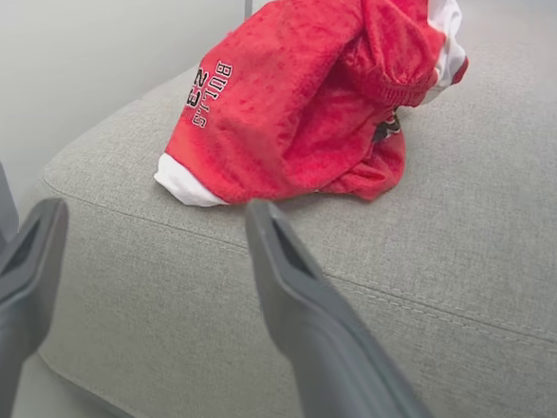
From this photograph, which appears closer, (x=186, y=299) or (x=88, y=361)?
(x=186, y=299)

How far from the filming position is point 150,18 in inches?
37.84

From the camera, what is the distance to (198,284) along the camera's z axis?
1.126ft

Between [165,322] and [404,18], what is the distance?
27.8 centimetres

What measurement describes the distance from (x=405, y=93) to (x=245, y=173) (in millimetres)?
119

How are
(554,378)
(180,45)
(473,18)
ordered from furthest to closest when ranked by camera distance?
(180,45) → (473,18) → (554,378)

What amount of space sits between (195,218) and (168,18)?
0.834 m

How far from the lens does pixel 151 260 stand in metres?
0.355

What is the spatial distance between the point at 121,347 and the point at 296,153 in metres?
0.230

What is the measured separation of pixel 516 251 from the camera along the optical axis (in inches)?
12.72

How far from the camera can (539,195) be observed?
364 mm

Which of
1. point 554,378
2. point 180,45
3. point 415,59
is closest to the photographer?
point 554,378

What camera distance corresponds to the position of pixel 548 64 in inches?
24.80

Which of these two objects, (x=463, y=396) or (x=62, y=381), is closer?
(x=463, y=396)

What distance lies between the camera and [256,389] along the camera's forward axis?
1.158 feet

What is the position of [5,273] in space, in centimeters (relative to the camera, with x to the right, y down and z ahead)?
(-4.9, 1.2, 7.6)

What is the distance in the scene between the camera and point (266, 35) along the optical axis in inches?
13.74

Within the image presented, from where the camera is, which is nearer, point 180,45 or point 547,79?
point 547,79

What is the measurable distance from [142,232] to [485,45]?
0.544 metres

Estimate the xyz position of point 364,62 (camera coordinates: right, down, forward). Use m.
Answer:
(0.057, -0.098, 0.323)

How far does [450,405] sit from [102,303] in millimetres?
261

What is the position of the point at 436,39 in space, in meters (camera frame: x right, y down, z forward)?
(0.104, -0.113, 0.331)

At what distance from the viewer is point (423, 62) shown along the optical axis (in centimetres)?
32.5
